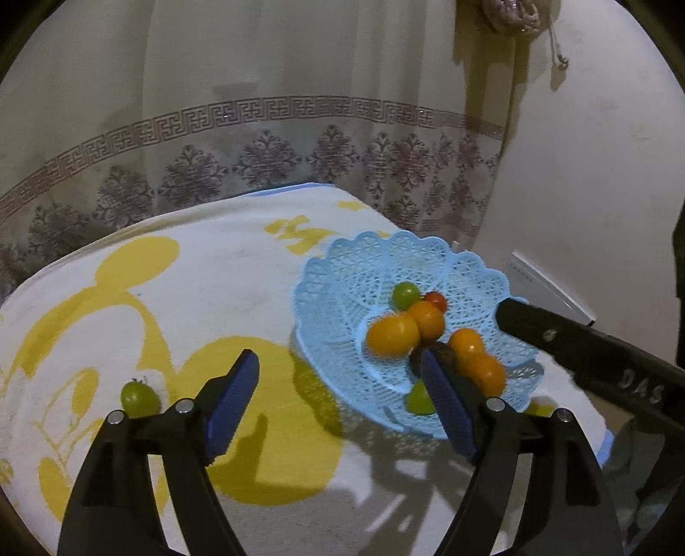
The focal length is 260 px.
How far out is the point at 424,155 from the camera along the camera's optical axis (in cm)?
55.1

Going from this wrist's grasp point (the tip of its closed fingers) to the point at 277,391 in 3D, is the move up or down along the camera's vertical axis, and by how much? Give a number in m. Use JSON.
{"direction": "down", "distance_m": 0.053}

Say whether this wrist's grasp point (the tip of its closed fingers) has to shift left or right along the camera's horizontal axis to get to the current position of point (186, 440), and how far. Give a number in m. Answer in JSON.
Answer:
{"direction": "left", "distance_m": 0.043}

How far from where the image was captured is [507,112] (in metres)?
0.609

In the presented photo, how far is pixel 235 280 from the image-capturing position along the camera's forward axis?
11.08 inches

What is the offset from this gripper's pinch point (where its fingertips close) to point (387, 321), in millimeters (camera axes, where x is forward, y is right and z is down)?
(60, 35, -6)

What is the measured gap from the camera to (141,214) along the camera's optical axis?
40.4 cm

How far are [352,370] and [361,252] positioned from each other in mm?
121

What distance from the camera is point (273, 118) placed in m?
0.431

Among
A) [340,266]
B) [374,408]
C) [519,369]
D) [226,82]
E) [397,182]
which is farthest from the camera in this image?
[397,182]

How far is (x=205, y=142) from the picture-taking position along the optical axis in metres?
0.392

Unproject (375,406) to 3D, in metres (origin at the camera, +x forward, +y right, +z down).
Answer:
(0.156, 0.023, 0.081)

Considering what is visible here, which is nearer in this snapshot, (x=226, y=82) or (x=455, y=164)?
(x=226, y=82)

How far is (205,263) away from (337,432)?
0.252m

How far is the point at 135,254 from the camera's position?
1.006ft

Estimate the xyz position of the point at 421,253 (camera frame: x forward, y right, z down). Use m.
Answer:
(0.279, 0.090, -0.031)

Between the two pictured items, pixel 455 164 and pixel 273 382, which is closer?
pixel 273 382

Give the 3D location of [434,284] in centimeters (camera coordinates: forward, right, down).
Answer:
(27.5, 10.3, 0.3)

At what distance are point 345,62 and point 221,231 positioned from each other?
0.436 metres

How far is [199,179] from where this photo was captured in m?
0.432

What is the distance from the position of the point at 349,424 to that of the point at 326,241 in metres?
0.224

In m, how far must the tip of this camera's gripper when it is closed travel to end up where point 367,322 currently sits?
0.119

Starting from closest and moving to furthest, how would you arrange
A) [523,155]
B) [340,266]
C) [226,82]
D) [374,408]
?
[374,408] < [340,266] < [226,82] < [523,155]

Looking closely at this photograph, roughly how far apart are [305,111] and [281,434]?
0.539 metres

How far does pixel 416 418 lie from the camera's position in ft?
0.507

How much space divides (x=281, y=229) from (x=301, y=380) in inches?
8.43

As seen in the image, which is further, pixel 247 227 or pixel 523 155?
pixel 523 155
